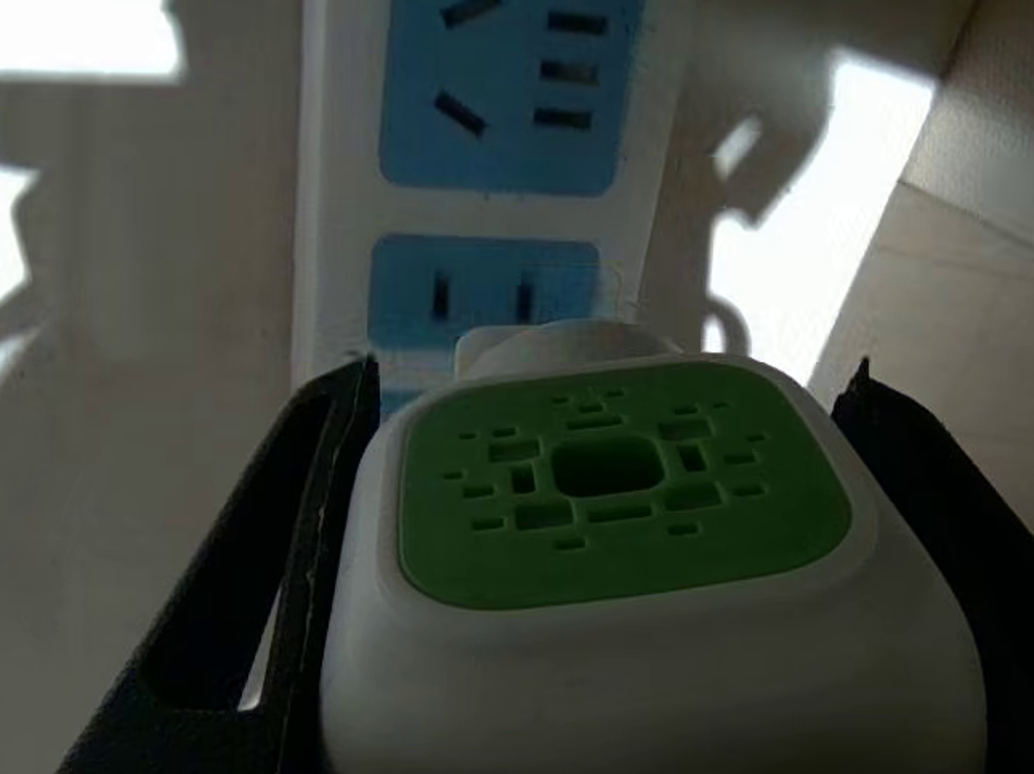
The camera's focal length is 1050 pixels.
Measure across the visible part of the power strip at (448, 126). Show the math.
Real span ≈ 5.2 cm
Edge pixels: (302, 121), (667, 135)
Span in the image = √((667 - 302)² + (135 - 121)²) = 365 px
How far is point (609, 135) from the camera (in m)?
0.148
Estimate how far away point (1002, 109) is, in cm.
17.4
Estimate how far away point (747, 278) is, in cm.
19.7
